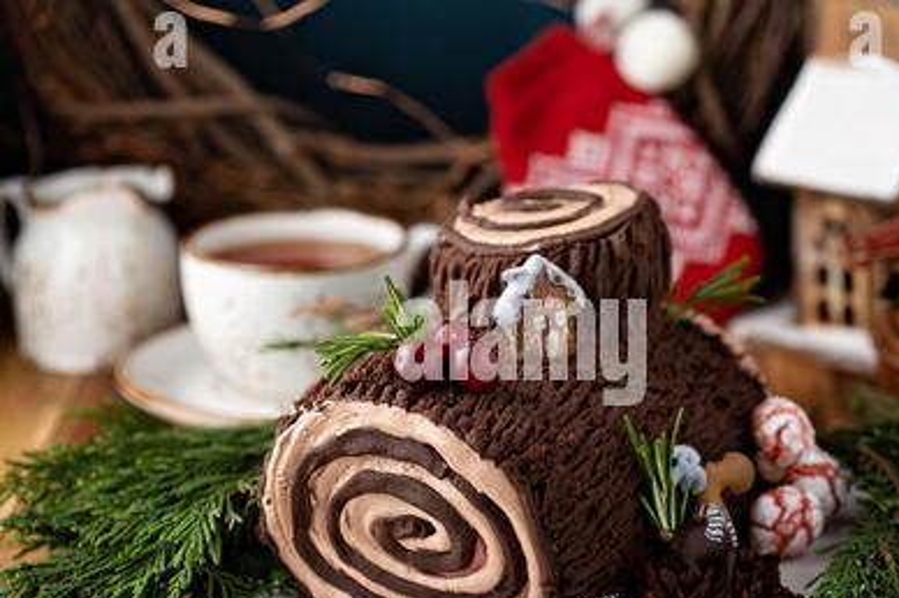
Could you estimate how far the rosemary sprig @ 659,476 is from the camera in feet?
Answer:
3.5 feet
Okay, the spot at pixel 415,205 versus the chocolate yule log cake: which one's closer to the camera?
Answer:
The chocolate yule log cake
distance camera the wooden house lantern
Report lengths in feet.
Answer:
4.4 feet
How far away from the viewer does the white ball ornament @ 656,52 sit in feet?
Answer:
4.5 feet
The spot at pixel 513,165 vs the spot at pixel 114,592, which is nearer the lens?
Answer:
The spot at pixel 114,592
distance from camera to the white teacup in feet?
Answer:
4.2 feet
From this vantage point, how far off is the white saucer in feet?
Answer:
4.3 feet
